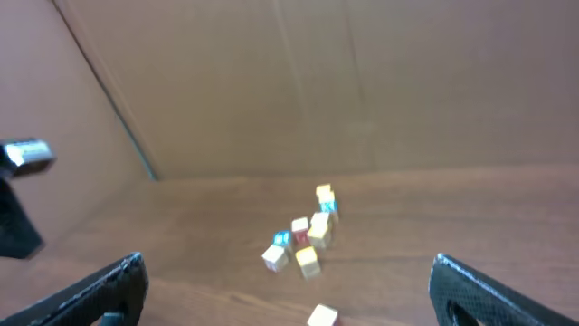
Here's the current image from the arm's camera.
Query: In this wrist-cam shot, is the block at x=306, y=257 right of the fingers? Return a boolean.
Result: true
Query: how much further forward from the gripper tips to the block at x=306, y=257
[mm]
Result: 302 millimetres
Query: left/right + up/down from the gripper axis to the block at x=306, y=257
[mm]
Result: right by 30 millimetres, down by 272 millimetres
